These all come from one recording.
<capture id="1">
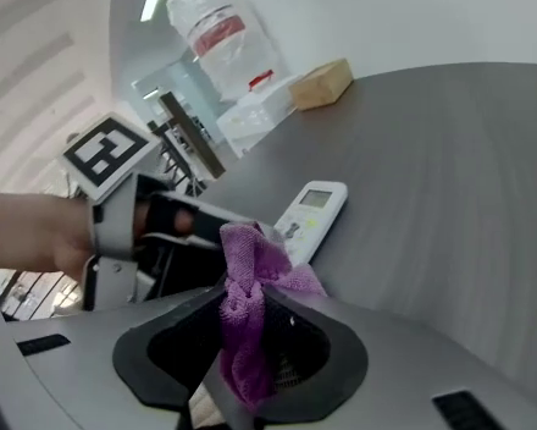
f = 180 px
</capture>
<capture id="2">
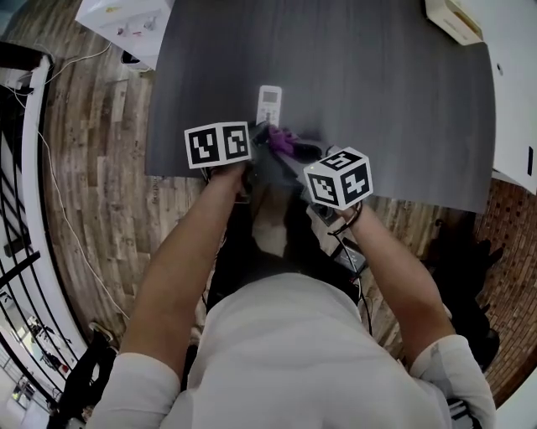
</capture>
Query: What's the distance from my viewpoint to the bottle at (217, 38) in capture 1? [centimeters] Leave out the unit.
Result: 39.9
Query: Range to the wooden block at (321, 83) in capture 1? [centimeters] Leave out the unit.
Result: 39.3
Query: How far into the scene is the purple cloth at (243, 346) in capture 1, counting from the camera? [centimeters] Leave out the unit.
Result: 9.9
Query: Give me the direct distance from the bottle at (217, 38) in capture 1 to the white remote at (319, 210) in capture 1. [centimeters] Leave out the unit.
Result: 60.4
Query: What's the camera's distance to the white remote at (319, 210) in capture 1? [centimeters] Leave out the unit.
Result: 18.3
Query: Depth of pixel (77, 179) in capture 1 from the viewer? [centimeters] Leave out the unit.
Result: 8.3
